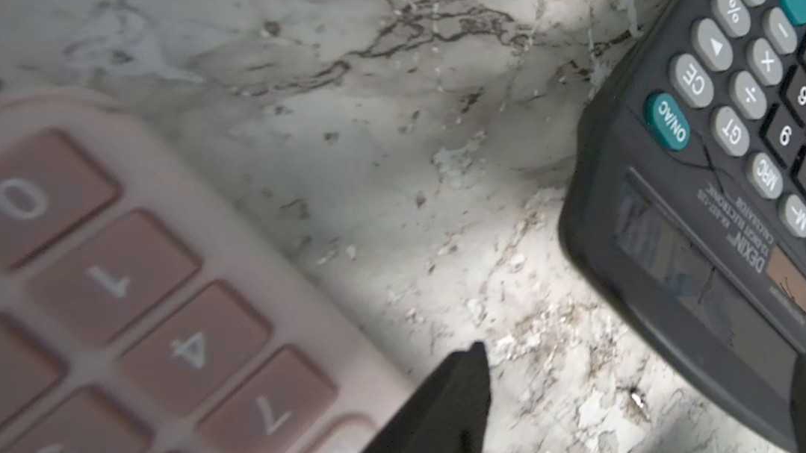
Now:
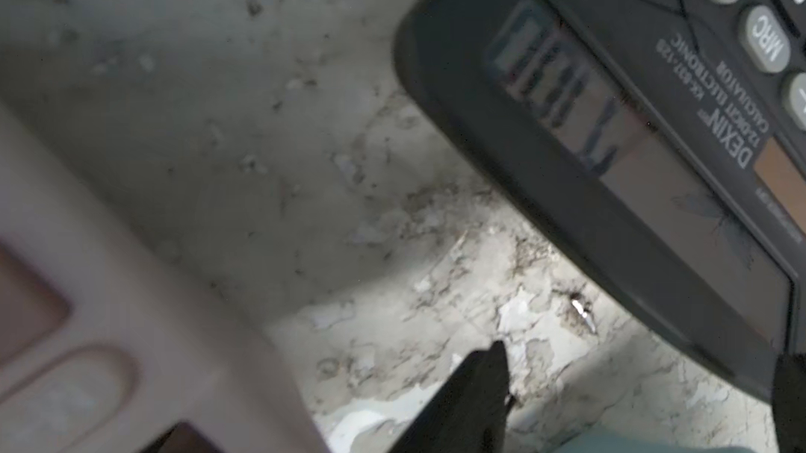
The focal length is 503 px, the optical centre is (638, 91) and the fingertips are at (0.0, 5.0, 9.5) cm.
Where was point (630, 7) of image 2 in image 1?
[679, 171]
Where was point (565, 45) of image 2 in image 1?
[646, 208]
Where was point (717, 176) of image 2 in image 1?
[743, 282]
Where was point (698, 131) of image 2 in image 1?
[728, 251]
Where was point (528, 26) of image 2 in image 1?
[626, 200]
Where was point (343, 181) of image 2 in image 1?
[472, 320]
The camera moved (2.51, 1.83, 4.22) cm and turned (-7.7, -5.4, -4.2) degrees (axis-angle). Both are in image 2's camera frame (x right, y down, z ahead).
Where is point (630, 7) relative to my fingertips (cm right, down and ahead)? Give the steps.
Same point in image 1: (679, 171)
Lens distortion: small, but non-square pixels can throw off triangulation
Depth by eye ≈ 8.8 cm
Right of the camera = (x - centre x) × depth / focal length = (630 - 638) × 8.8 / 503 = -0.1 cm
Down from the camera = (y - centre y) × depth / focal length = (7 - 91) × 8.8 / 503 = -1.5 cm
Offset = (right, down, depth) - fingertips = (-0.1, -1.5, 8.8) - (0.0, 5.0, 9.5) = (-0.1, -6.5, -0.7) cm
Between the fingers? no
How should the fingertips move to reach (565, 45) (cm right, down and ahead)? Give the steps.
Same point in image 1: (646, 208)
Lens distortion: small
Corrected for the turn = (646, 208) rotated by (7.7, 5.4, 4.2) degrees = (687, 141)
Shift in x = 687 - 565 = 122 px
Pixels from centre = 687 - 638 = 49 px
Depth = (focal length × move right - pixels from centre × move ahead) / shift = (503 × 2.51 - 49 × 4.22) / 122 = (1262.53 - 206.78) / 122 = 1055.75 / 122 = 8.7 cm
Right of the camera = (x - centre x) × depth / focal length = (565 - 638) × 8.7 / 503 = -1.3 cm
Down from the camera = (y - centre y) × depth / focal length = (45 - 91) × 8.7 / 503 = -0.8 cm
Offset = (right, down, depth) - fingertips = (-1.3, -0.8, 8.7) - (0.0, 5.0, 9.5) = (-1.3, -5.8, -0.8) cm
Between the fingers? no
